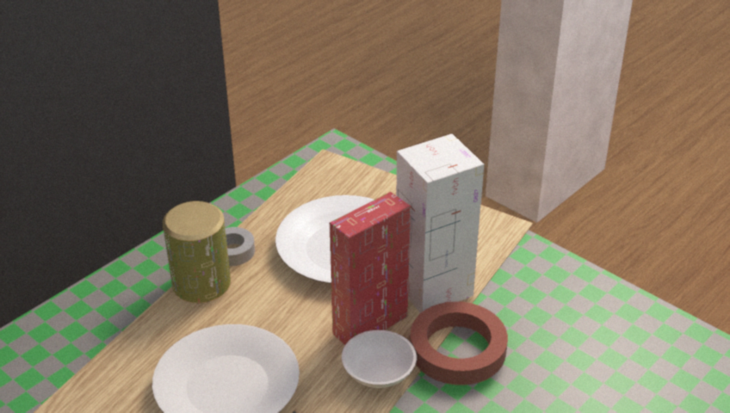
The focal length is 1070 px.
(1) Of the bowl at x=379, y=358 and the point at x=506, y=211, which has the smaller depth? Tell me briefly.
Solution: The bowl at x=379, y=358, by the look of it.
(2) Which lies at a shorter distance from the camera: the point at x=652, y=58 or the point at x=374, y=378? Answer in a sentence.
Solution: The nearer one is the point at x=374, y=378.
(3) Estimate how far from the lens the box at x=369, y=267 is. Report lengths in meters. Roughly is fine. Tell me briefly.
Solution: About 1.2 m.
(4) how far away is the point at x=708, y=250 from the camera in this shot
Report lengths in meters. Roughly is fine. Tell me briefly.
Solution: 2.6 m, roughly.
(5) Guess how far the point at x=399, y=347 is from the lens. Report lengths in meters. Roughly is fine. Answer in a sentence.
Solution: I'd estimate 1.3 m.
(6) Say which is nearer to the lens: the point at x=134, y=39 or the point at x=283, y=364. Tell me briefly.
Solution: Closer: the point at x=283, y=364
